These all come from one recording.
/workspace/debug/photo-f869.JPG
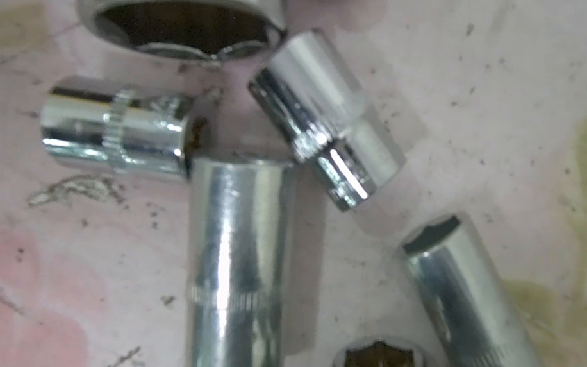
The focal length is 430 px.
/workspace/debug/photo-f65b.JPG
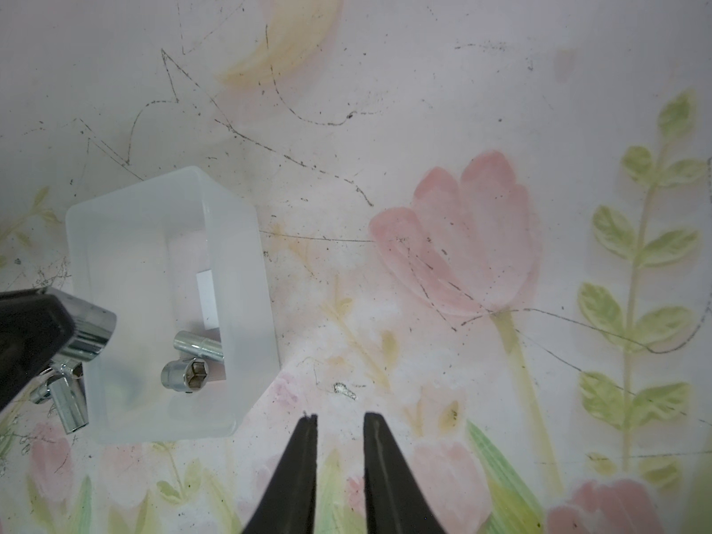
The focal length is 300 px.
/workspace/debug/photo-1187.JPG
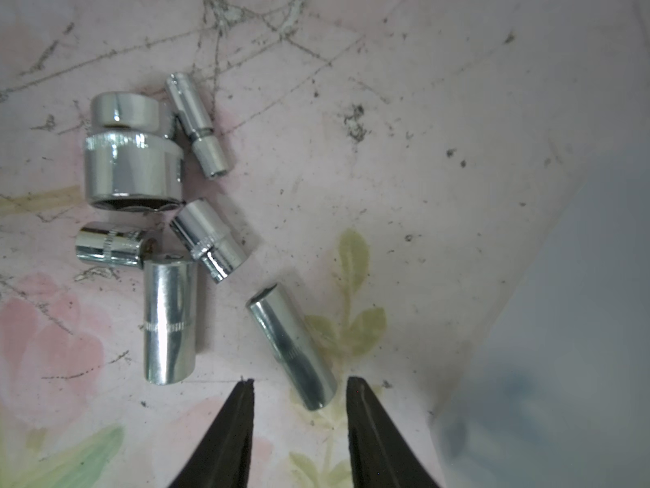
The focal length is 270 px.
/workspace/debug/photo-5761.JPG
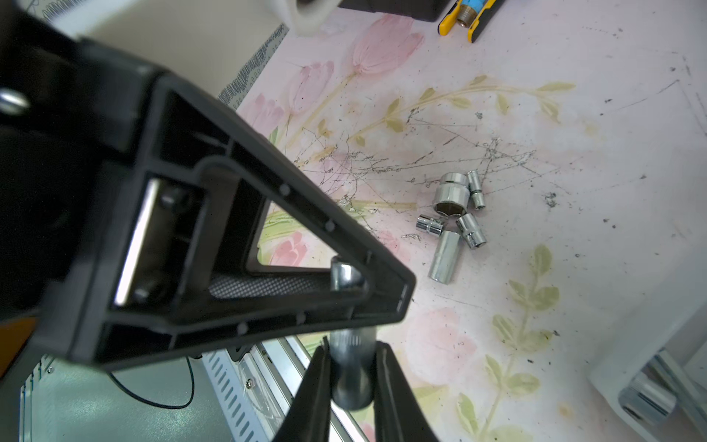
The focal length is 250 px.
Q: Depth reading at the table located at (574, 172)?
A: about 22.1 cm
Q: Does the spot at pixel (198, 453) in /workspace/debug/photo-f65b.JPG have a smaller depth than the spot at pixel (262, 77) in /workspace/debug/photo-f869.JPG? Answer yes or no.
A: no
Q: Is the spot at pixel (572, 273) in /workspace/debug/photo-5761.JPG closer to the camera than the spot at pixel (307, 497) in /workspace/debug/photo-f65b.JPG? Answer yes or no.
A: no
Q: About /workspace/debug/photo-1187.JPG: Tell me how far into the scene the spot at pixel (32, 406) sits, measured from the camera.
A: about 12.1 cm
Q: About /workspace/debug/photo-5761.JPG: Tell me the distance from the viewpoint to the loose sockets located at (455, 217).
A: about 25.6 cm
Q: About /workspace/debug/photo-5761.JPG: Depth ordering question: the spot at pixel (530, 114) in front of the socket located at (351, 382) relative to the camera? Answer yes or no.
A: no
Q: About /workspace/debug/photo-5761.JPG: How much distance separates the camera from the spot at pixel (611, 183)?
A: about 20.8 cm
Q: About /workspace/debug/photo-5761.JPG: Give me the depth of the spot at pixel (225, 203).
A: about 6.8 cm
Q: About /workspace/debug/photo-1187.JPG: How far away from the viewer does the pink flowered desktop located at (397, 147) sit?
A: about 11.2 cm
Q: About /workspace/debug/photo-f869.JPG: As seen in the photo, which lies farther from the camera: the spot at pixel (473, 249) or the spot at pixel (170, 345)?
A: the spot at pixel (170, 345)
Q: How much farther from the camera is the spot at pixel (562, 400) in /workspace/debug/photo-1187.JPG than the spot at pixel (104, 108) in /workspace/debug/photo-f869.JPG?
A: 4.3 cm
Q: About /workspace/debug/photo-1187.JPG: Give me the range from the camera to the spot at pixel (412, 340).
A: about 12.3 cm
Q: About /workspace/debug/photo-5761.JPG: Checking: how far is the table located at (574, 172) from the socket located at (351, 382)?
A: about 26.1 cm
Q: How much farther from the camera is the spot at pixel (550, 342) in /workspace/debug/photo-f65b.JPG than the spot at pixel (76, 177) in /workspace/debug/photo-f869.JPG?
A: 9.3 cm
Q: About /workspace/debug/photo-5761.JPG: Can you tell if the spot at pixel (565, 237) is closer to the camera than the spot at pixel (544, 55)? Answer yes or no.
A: yes
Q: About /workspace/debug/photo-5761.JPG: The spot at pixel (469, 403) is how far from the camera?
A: about 20.8 cm
